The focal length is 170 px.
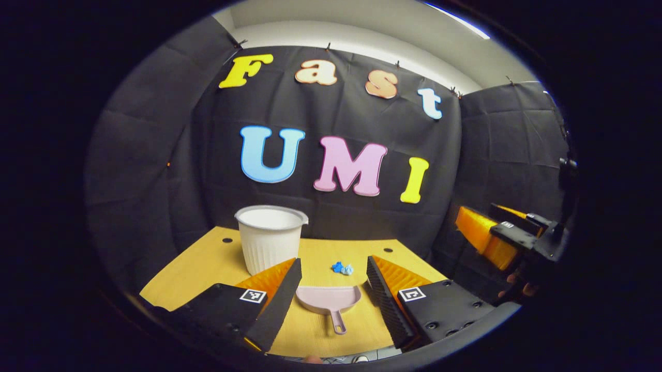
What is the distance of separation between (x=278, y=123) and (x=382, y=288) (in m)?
0.598

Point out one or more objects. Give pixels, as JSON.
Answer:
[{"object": "dustpan", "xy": [328, 300]}]

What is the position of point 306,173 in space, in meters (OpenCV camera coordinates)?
(-0.087, -0.061, 0.578)

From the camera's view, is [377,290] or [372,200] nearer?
[377,290]

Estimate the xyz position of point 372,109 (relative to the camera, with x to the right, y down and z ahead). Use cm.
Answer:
(16.3, -35.2, 56.4)

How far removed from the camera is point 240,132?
20.30 inches

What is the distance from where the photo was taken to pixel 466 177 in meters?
0.635

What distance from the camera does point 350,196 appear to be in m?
0.614

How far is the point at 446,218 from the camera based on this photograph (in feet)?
2.179

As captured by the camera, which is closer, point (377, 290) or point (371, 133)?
point (377, 290)

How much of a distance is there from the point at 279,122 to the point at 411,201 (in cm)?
63.3

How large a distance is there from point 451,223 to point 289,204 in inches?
29.73

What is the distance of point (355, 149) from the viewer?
581mm

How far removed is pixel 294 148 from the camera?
54.7 centimetres

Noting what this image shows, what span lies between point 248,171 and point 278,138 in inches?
6.78

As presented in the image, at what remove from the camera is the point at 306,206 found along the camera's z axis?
603 mm

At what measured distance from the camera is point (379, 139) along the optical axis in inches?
23.12
